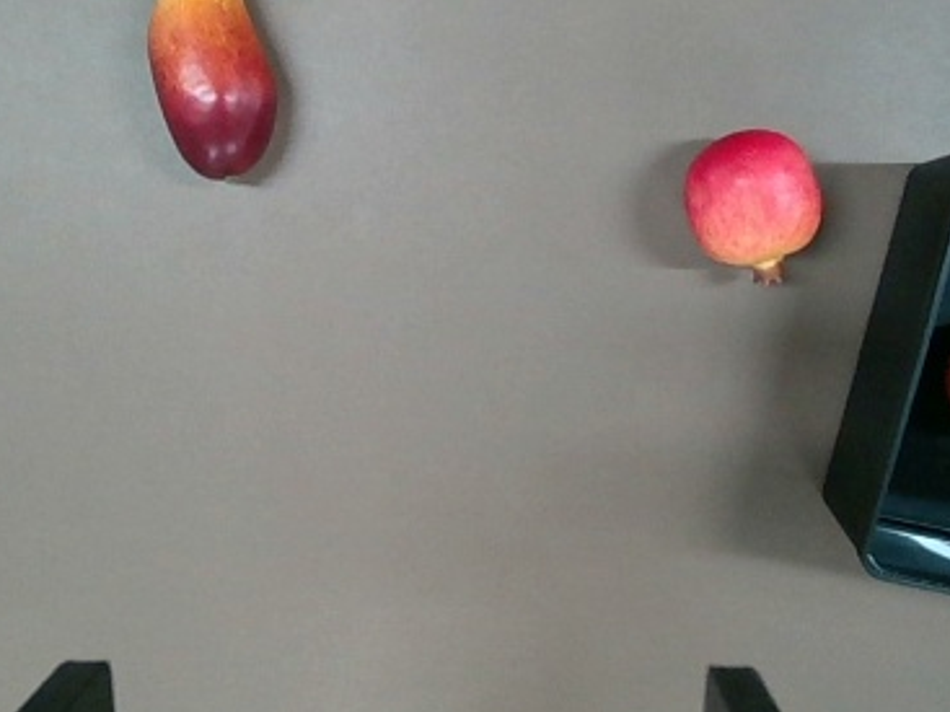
Operator: The small red fruit at (754, 187) — how wide is it in reality?
(A) 0.079 m (B) 0.128 m (C) 0.343 m (D) 0.210 m
Robot: A
Operator: How far is the small red fruit at (754, 187) from where the picture was taken?
(A) 0.253 m (B) 0.545 m (C) 1.171 m
Robot: B
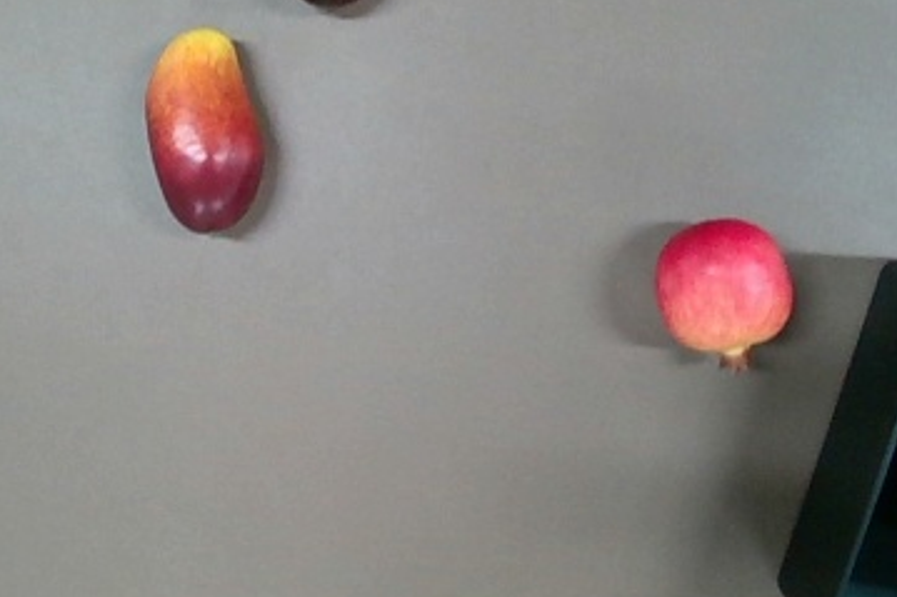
Operator: How far is the small red fruit at (723, 286) from where the picture was taken?
(A) 0.991 m (B) 0.530 m
Robot: B
